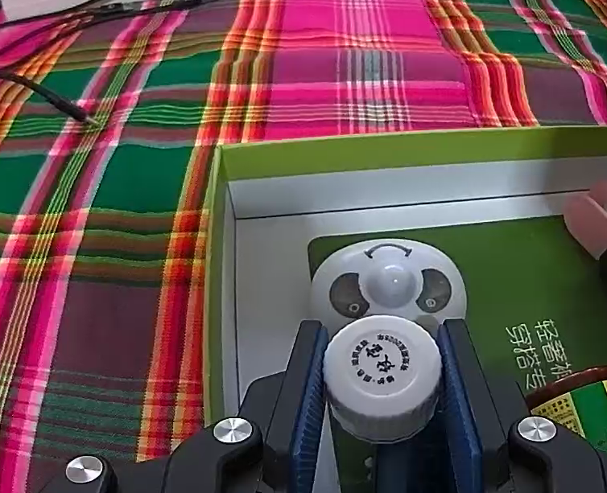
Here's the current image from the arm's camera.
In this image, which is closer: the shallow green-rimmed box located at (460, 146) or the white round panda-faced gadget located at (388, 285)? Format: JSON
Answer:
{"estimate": "white round panda-faced gadget"}
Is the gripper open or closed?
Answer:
Partly open, around a white cap
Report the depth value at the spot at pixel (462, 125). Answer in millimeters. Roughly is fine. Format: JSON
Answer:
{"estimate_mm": 211}
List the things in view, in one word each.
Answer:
Cap, gripper, box, cloth, cable
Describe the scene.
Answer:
A black gripper with blue finger pads holds a white ribbed cap with dark printing over a green-rimmed box. Inside the box are a white rounded object with a panda-like face and a few partly visible items at the right. The box sits on a colorful plaid cloth, with dark cables at the upper left.
